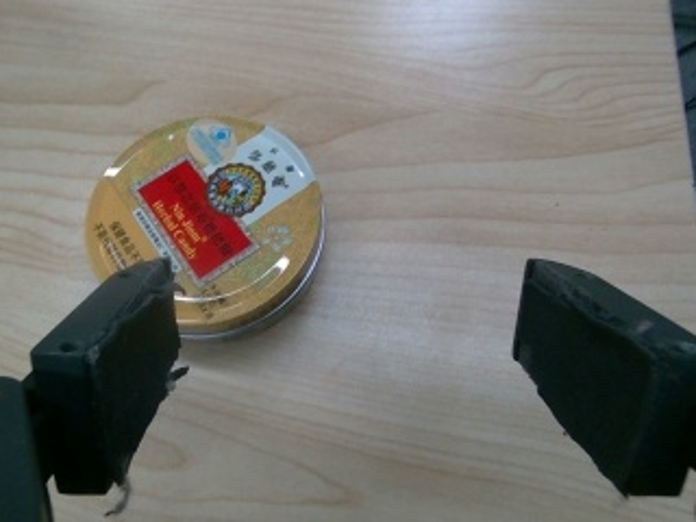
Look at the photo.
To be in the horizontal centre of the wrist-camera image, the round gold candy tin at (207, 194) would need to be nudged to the right.
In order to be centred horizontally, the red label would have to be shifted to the right.
